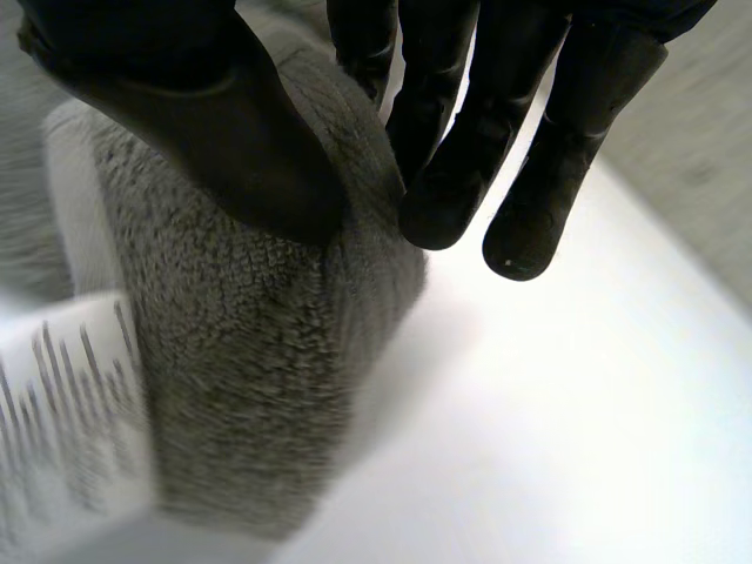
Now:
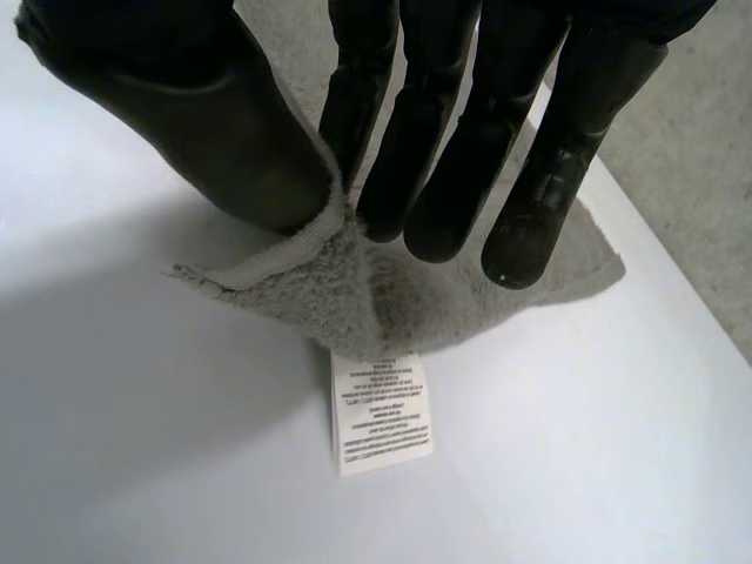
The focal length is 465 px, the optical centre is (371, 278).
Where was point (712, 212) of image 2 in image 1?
out of view
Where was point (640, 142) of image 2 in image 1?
[729, 235]
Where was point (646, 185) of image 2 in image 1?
[741, 277]
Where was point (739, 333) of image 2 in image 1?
out of view
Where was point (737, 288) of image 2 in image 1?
out of view
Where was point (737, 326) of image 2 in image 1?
out of view
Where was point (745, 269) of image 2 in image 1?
out of view
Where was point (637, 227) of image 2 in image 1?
[737, 322]
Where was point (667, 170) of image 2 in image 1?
out of view
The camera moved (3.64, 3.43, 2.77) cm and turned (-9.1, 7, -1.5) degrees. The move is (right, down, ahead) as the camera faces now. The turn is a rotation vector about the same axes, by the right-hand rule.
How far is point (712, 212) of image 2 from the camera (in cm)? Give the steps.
Same point in image 1: out of view, so can't triangulate
Depth by eye ≈ 55.4 cm
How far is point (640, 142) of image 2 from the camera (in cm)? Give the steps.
Same point in image 1: (729, 235)
Lens distortion: small
Without the rotation = (729, 235) rotated by (9.1, -7, 1.5) degrees = (655, 174)
Parallax in y = 174 - 142 = 32 px
Pixels from centre = 174 - 278 = -104 px
Depth = (focal length * move down - pixels from centre * move ahead) / parallax = (465 * 3.43 - (-104) * 2.77) / 32 = (1594.95 - (-288.08)) / 32 = 1883.03 / 32 = 58.8 cm
